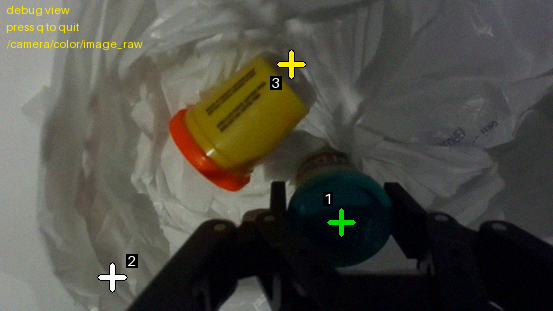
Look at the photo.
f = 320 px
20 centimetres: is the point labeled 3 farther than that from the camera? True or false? False.
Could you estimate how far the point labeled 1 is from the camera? About 14.7 centimetres.
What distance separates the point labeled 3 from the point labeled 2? About 14.4 centimetres.
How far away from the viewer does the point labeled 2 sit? About 16.6 centimetres.
